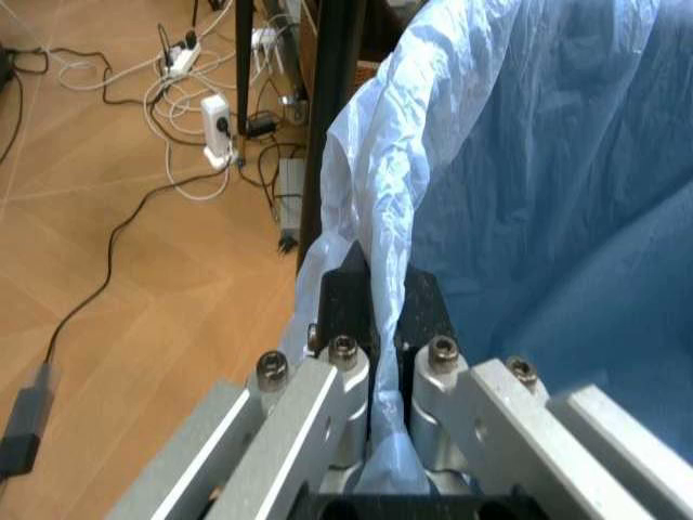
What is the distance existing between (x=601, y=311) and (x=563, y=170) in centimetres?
6.5

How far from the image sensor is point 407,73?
116 mm

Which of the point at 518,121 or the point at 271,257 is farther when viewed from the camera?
the point at 271,257

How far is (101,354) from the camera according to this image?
812 mm

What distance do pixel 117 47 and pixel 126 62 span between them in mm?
116

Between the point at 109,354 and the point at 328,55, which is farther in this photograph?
the point at 109,354

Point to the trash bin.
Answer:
(540, 163)

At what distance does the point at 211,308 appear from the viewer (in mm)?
911

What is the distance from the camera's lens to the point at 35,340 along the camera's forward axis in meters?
0.809

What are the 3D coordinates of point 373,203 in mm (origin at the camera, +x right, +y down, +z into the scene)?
(8, -13, 103)

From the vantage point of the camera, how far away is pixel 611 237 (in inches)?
7.03

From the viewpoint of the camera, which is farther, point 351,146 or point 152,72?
point 152,72

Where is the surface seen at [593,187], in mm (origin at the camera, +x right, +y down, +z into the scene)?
(123, -28, 173)

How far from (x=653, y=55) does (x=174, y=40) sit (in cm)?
186.0

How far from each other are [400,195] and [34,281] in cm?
113.2

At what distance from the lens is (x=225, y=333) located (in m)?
0.879

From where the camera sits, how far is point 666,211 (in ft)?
0.536

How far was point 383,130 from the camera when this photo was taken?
110 mm
